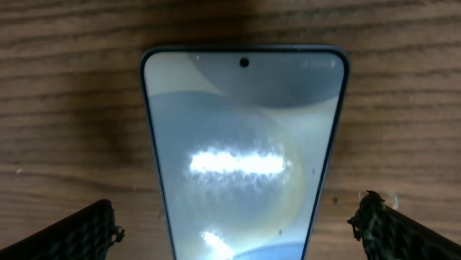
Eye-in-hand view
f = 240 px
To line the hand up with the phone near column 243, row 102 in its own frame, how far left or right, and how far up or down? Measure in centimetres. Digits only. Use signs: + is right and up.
0.6, 4.2

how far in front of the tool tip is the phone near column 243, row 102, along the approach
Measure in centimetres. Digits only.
1.6

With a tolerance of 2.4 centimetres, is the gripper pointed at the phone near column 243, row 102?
no

